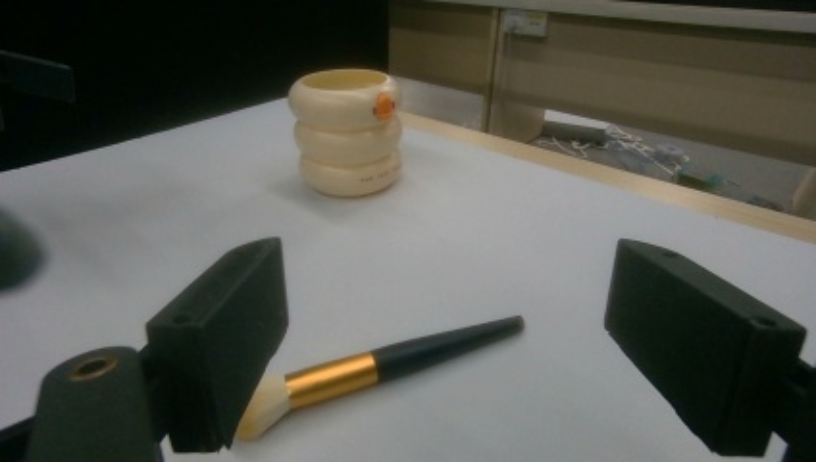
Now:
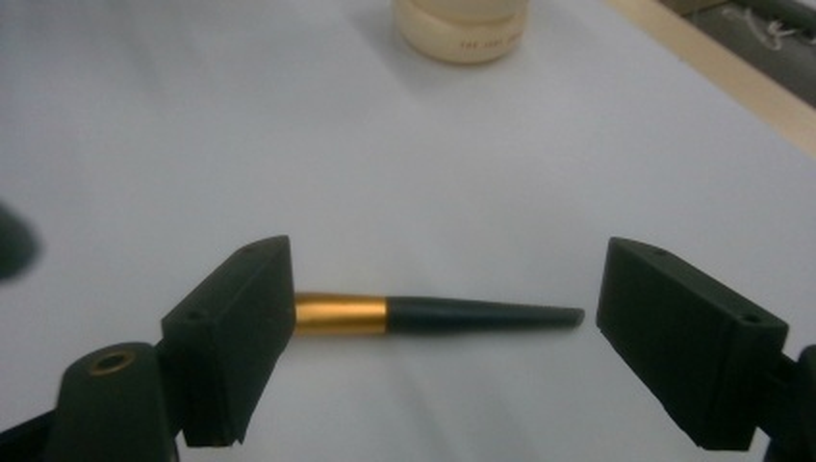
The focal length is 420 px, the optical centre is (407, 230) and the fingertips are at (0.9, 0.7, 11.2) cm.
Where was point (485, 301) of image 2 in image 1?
[449, 331]
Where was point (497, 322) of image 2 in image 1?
[465, 343]
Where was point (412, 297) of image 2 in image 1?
[393, 344]
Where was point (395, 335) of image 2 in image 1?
[387, 381]
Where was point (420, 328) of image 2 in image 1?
[406, 367]
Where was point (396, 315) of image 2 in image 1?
[382, 363]
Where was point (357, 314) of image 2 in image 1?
[351, 370]
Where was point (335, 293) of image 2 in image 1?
[328, 361]
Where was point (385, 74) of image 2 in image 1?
[308, 214]
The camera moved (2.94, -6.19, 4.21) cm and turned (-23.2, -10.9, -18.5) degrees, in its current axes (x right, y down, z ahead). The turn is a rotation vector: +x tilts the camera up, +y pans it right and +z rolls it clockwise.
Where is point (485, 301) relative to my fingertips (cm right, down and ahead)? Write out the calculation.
Match in image 1: (449, 331)
Lens distortion: small
With the camera's turn undone = (449, 331) rotated by (23.2, 10.9, 18.5) degrees = (523, 183)
Shift in y = 183 - 301 = -118 px
Pixels from centre = 183 - 230 = -47 px
Depth = (focal length · move down - pixels from centre · move ahead) / shift = (420 · (-6.19) - (-47) · 4.21) / (-118) = (-2599.8 - (-197.87)) / (-118) = -2401.93 / (-118) = 20.4 cm
Right of the camera = (x - centre x) · depth / focal length = (485 - 407) · 20.4 / 420 = 3.8 cm
Down from the camera = (y - centre y) · depth / focal length = (301 - 230) · 20.4 / 420 = 3.4 cm
Offset = (right, down, depth) - fingertips = (3.8, 3.4, 20.4) - (0.9, 0.7, 11.2) = (2.9, 2.7, 9.2) cm
Would the fingertips close on that exact spot? no
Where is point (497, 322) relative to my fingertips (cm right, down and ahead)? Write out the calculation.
Match in image 1: (465, 343)
Lens distortion: small
With the camera's turn undone = (465, 343) rotated by (23.2, 10.9, 18.5) degrees = (534, 199)
Shift in y = 199 - 322 = -123 px
Pixels from centre = 199 - 230 = -31 px
Depth = (focal length · move down - pixels from centre · move ahead) / shift = (420 · (-6.19) - (-31) · 4.21) / (-123) = (-2599.8 - (-130.51)) / (-123) = -2469.29 / (-123) = 20.1 cm
Right of the camera = (x - centre x) · depth / focal length = (497 - 407) · 20.1 / 420 = 4.3 cm
Down from the camera = (y - centre y) · depth / focal length = (322 - 230) · 20.1 / 420 = 4.4 cm
Offset = (right, down, depth) - fingertips = (4.3, 4.4, 20.1) - (0.9, 0.7, 11.2) = (3.4, 3.7, 8.9) cm
Would the fingertips close on that exact spot? no
